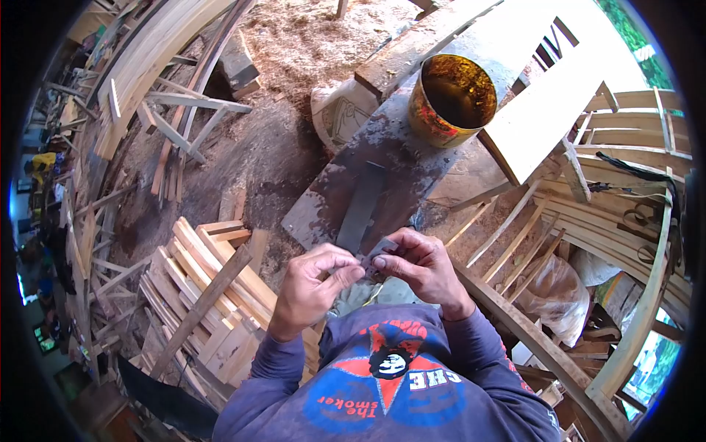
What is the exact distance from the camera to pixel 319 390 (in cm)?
24.8

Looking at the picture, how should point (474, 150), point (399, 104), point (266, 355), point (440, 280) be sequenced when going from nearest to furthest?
point (440, 280), point (266, 355), point (399, 104), point (474, 150)

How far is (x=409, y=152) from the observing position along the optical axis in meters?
0.49

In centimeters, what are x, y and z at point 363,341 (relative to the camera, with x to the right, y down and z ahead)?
(1.4, 20.5, 36.2)

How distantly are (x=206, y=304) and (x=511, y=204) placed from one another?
189.4 centimetres

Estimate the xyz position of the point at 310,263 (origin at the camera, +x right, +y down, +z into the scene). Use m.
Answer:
(-0.052, 0.044, 0.260)

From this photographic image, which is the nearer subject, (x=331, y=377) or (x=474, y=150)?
(x=331, y=377)

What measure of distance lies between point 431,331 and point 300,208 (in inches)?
16.02

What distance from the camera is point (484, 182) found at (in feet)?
4.35

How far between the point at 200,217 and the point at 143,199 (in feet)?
2.40

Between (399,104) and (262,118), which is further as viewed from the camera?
(262,118)

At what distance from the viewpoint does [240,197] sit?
4.362 feet

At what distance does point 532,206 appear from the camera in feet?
4.36

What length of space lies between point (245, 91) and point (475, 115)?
56.17 inches

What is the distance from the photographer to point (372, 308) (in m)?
0.53

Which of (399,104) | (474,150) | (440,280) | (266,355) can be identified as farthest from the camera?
(474,150)

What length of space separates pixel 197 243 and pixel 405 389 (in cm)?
103.6

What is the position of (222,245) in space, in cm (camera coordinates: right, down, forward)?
(-65.8, 9.8, 97.7)

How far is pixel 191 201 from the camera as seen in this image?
135.2 cm

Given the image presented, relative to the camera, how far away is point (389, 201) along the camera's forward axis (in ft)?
1.62

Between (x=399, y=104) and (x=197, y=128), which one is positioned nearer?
(x=399, y=104)

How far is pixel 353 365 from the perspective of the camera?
12.20 inches

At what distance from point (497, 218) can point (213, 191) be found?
6.488ft
